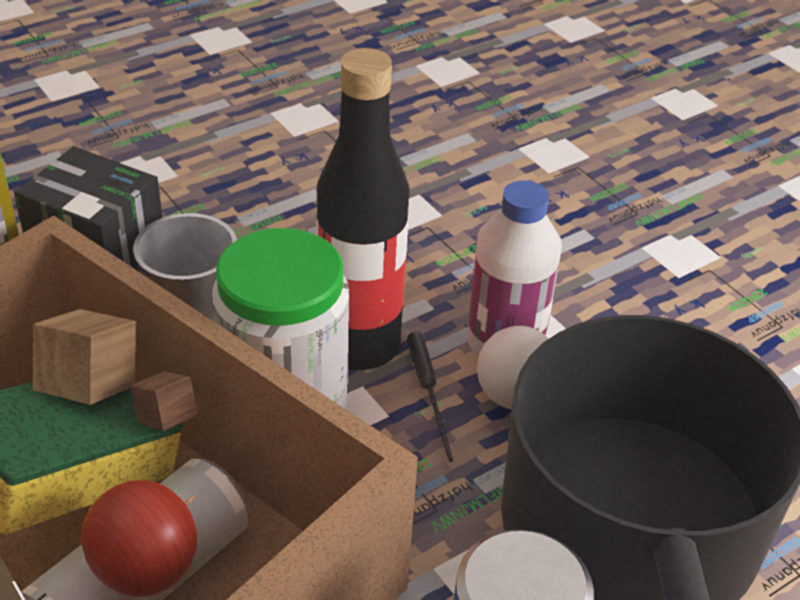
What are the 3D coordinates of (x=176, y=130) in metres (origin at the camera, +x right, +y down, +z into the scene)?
(-0.196, -0.149, 1.044)

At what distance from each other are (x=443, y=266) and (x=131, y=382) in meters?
0.302

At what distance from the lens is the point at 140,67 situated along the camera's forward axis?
111.7 centimetres

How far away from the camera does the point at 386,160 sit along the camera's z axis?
737 millimetres

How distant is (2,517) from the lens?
0.626m

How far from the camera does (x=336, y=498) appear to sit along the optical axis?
681mm

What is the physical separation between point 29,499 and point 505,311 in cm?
33.9

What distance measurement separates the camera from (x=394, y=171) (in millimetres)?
744

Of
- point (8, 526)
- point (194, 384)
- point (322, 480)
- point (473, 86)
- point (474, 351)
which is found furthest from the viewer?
point (473, 86)

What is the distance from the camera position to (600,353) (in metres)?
0.765

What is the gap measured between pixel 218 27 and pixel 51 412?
0.605 metres

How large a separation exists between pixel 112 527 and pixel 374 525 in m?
0.134

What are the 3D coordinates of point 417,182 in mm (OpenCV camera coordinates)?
(15, -99, 1002)

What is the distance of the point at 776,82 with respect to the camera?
3.753 ft

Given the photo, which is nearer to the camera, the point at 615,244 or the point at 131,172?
the point at 131,172

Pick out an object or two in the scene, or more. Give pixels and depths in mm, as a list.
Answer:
- sponge (72, 453): 645 mm
- cube (164, 400): 667 mm

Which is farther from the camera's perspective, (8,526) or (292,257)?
(292,257)

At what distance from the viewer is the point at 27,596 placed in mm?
630
